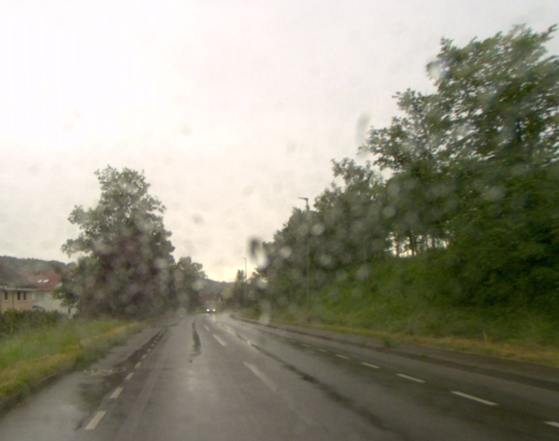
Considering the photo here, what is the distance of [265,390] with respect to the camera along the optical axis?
8435 mm

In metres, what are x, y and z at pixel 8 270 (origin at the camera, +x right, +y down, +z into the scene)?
(-37.67, 6.36, 58.71)

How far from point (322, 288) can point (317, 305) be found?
22.6 ft

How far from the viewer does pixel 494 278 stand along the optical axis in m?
14.7

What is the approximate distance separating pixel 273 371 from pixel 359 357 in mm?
3731

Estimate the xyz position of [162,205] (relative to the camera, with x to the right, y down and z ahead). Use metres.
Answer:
(-11.60, -1.52, 44.62)

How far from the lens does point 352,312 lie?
26.3 meters

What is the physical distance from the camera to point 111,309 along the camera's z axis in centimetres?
3170

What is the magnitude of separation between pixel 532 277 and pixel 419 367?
3.96 m

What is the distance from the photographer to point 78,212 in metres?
43.8

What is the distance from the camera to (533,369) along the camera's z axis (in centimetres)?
1049

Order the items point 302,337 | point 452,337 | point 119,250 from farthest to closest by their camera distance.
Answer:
point 119,250
point 302,337
point 452,337

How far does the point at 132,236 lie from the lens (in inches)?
1710

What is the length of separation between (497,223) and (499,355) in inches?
180

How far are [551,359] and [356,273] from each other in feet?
81.3

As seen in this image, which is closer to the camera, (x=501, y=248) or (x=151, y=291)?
(x=501, y=248)

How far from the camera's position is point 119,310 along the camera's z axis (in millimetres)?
32632

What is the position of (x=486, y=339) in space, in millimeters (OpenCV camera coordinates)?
(5674, 3440, 14170)

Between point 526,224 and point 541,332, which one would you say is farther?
point 526,224

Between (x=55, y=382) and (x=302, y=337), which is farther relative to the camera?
(x=302, y=337)

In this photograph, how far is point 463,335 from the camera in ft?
50.3

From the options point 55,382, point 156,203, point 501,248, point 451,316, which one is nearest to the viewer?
point 55,382

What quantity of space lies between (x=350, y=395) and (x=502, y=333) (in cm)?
702
